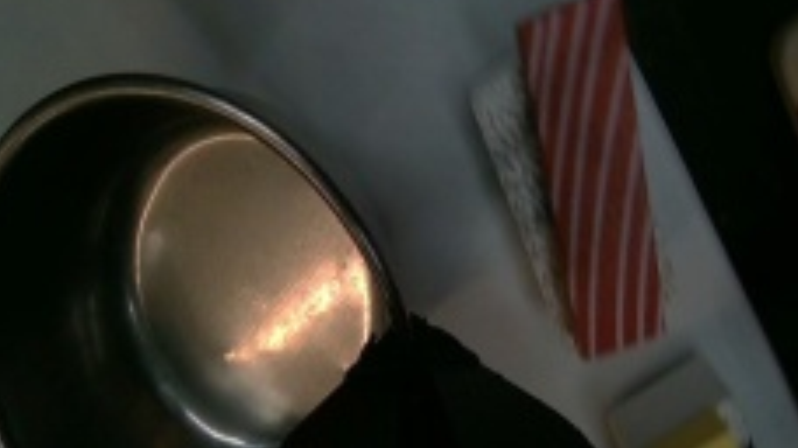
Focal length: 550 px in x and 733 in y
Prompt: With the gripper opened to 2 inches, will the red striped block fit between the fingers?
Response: yes

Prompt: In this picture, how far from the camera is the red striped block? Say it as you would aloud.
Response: six inches

